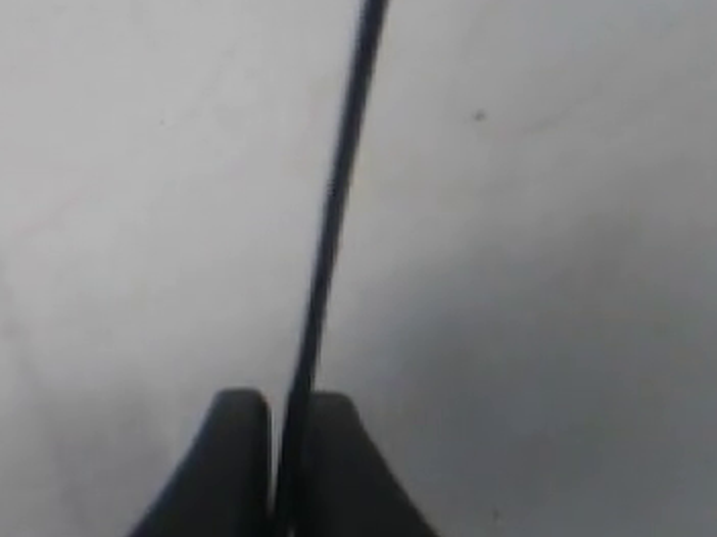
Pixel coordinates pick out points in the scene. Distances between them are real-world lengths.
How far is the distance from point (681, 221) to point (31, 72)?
0.123 metres

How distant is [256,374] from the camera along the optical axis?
16.5cm

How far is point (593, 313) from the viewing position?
0.628ft

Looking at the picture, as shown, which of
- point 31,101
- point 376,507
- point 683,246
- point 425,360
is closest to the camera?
point 376,507

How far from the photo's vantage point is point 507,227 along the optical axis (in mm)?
183

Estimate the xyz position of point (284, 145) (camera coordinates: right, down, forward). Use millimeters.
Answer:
(-12, -20, 165)

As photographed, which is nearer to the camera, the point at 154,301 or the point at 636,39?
the point at 154,301

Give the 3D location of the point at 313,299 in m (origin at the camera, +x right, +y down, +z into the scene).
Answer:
(-0.008, 0.005, 0.168)

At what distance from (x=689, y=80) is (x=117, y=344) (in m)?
0.119

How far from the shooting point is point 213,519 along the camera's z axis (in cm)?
8.7

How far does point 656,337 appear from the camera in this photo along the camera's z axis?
0.197 metres

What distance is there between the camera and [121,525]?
0.515ft

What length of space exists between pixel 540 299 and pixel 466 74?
0.140 ft

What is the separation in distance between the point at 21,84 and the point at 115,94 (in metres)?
0.014

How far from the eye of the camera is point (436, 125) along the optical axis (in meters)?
0.176

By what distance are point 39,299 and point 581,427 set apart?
0.330 feet

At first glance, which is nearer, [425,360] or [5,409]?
[5,409]

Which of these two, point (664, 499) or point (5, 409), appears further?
point (664, 499)

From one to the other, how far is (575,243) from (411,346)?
0.038m

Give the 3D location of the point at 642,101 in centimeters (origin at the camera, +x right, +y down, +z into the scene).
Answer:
(5.3, -3.2, 19.4)

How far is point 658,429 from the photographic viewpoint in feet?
0.650

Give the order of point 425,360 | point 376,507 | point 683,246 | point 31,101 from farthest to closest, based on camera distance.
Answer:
point 683,246, point 425,360, point 31,101, point 376,507

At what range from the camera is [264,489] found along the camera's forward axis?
95 mm
